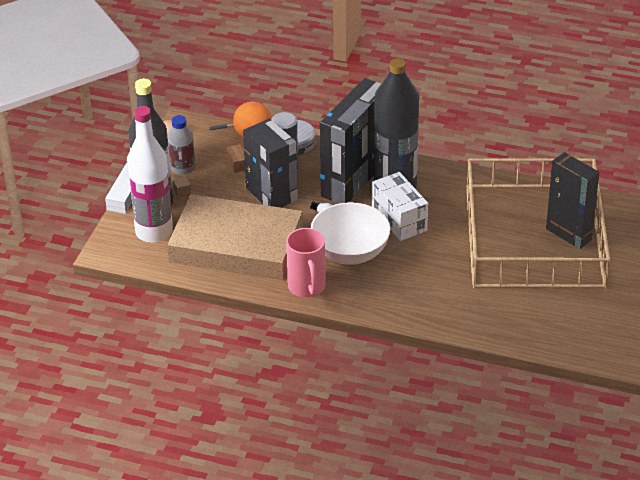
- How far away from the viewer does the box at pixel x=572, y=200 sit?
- 11.5 ft
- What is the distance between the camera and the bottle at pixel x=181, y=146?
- 12.2 ft
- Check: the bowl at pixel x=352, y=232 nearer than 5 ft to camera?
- No
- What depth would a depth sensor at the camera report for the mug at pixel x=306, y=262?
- 11.2 ft
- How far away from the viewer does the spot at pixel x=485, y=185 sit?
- 12.2 ft
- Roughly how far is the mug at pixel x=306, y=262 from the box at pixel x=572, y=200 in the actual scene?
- 1.8 ft
